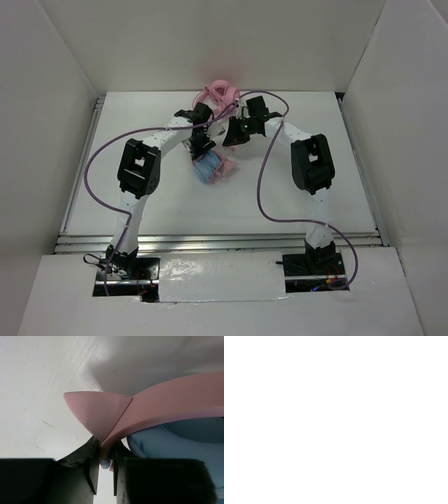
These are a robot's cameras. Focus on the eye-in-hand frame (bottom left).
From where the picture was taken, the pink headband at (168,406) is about 7.6 cm away.
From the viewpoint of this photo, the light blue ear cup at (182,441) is 9.7 cm away.
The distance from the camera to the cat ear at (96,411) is 10.3 cm.
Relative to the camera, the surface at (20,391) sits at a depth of 16.1 cm.
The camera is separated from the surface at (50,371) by 13.8 cm.
